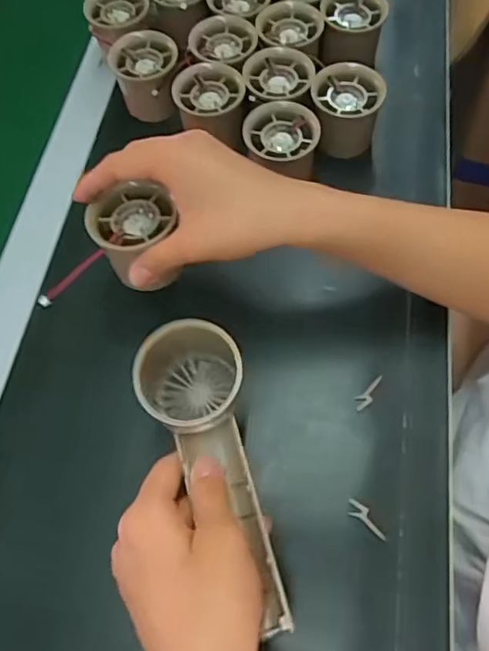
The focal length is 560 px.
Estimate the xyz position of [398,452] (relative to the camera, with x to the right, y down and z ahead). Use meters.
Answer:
(0.098, 0.079, 0.364)

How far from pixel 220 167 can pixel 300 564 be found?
0.234 metres

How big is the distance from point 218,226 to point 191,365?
0.096 metres

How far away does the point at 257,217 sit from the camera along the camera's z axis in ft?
1.001

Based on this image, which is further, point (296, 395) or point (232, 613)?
point (296, 395)

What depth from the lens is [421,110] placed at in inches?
18.58

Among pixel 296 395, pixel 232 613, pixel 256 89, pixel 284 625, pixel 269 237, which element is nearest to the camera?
pixel 232 613

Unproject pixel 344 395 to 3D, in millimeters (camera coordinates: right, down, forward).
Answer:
(68, 46, 385)

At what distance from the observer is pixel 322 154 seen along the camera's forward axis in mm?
453

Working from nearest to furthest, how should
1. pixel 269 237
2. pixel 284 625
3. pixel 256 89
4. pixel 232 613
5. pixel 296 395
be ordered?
1. pixel 232 613
2. pixel 284 625
3. pixel 269 237
4. pixel 296 395
5. pixel 256 89

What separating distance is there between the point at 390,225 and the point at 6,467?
303 millimetres

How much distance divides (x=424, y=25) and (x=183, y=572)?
1.711 ft

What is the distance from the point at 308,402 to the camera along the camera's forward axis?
385 millimetres

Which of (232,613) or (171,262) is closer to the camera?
(232,613)

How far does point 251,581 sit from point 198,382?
0.129 meters

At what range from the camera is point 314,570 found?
13.42 inches

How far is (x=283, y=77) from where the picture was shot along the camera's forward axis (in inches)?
17.43

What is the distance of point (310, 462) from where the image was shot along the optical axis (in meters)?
0.365

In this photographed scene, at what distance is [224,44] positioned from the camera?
0.462 metres

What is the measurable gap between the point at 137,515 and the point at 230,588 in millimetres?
53

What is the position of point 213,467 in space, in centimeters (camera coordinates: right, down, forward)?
(-1.6, 7.3, 30.0)

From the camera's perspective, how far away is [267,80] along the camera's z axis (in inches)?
17.44

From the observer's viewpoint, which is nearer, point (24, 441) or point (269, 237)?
point (269, 237)
